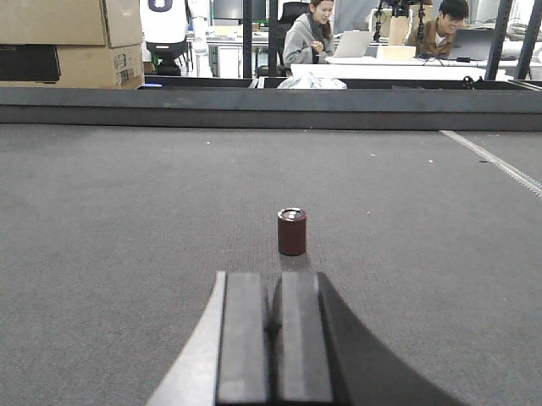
Seen from the camera, the spot at (522, 116) lies further off than the dark red cylindrical capacitor seen at (293, 231) by about 47.9 cm.
The spot at (246, 388) lies at roughly 7.5 cm from the camera.
The segment joining the spot at (522, 116) and the dark red cylindrical capacitor seen at (293, 231) has a length of 72.8 cm.
The Euclidean distance from the spot at (193, 383) to the spot at (336, 320) measures 3.3 cm.
